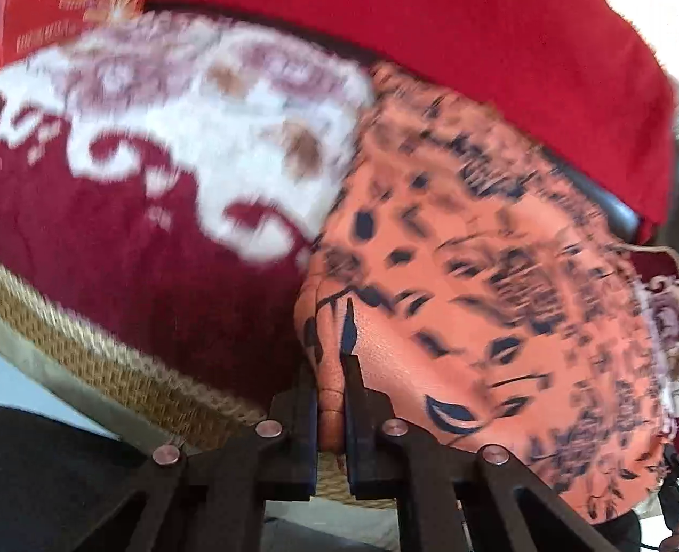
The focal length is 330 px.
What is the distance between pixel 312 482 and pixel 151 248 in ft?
0.438

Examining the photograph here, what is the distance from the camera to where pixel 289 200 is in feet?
0.642

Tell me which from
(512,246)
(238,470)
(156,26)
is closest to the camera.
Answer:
(238,470)

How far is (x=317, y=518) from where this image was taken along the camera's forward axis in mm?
183

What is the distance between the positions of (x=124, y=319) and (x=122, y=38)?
0.330 metres

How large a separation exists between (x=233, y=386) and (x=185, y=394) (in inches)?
0.95

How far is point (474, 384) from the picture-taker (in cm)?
15.3

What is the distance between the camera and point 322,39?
0.419m

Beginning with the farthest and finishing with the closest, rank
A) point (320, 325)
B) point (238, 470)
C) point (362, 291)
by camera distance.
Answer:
point (362, 291) → point (320, 325) → point (238, 470)

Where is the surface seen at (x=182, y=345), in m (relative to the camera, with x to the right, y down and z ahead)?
(-0.073, 0.033, 0.138)

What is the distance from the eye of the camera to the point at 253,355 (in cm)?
14.7

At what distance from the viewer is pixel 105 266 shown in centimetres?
13.2

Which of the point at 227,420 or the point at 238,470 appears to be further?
the point at 227,420

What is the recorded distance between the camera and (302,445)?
75 mm

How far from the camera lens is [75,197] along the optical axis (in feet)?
0.434

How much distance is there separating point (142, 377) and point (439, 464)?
0.138 metres

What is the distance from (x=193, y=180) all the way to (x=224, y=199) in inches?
0.86

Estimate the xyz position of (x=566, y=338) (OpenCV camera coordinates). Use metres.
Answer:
(0.162, 0.044, 0.190)

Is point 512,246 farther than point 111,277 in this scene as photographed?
Yes

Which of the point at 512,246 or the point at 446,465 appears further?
the point at 512,246

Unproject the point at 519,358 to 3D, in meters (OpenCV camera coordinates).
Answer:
(0.107, 0.049, 0.170)

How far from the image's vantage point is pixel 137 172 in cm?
15.4

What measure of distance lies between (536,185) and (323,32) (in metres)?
0.390
